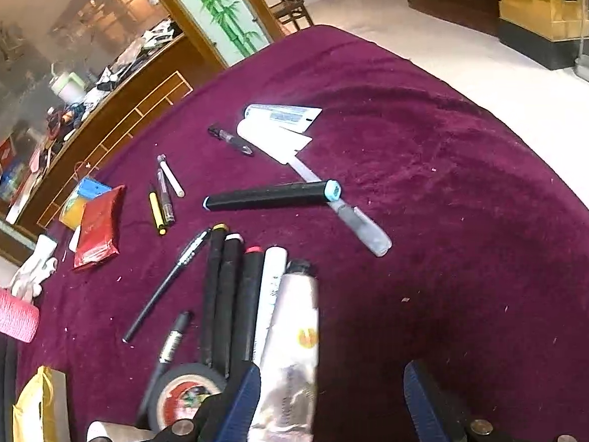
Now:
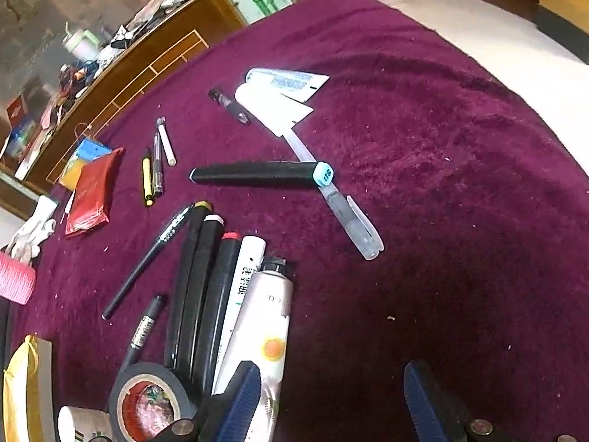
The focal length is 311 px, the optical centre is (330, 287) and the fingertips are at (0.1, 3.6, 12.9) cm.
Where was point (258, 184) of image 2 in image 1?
[270, 205]
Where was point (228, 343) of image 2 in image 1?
[266, 338]
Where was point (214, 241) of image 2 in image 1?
[238, 256]
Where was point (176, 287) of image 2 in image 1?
[204, 300]
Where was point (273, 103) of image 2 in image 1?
[274, 134]
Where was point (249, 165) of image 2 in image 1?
[261, 189]
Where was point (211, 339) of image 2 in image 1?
[246, 339]
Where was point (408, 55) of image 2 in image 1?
[390, 84]
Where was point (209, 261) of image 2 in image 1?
[235, 274]
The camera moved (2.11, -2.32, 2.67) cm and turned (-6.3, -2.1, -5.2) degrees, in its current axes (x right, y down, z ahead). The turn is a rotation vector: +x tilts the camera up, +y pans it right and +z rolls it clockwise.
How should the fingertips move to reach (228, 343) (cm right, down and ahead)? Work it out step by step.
Match in image 1: (266, 338)
Lens distortion: small
Without the rotation = (266, 338) rotated by (6.3, 2.1, 5.2) degrees = (276, 298)
Shift in x = 276 − 228 = 48 px
Pixels from centre = 276 − 330 = -54 px
Depth = (focal length × move right − pixels from centre × move ahead) ÷ shift = (311 × 2.11 − (-54) × 2.67) ÷ 48 = (656.21 − (-144.18)) ÷ 48 = 800.39 ÷ 48 = 16.7 cm
Right of the camera ≈ -5.8 cm
Down from the camera ≈ 3.2 cm
Offset = (right, down, depth) − fingertips = (-5.8, 3.2, 16.7) − (0.1, 3.6, 12.9) = (-5.9, -0.4, 3.8) cm
Is that point where the fingertips would close? no
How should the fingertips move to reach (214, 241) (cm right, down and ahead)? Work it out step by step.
Match in image 1: (238, 256)
Lens distortion: too large to triangulate
Estimated depth ≈ 20.3 cm
Right of the camera ≈ -8.0 cm
Down from the camera ≈ -3.2 cm
Offset = (right, down, depth) − fingertips = (-8.0, -3.2, 20.3) − (0.1, 3.6, 12.9) = (-8.1, -6.8, 7.4) cm
Is that point where the fingertips would close? no
